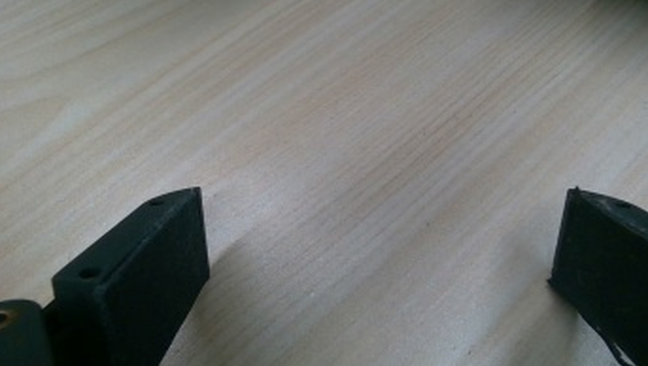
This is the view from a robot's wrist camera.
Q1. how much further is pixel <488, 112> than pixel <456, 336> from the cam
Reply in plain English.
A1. Something like 2.9 cm.

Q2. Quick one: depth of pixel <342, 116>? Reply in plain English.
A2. It's 12.5 cm away.

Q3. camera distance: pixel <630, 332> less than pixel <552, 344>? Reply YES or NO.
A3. YES.

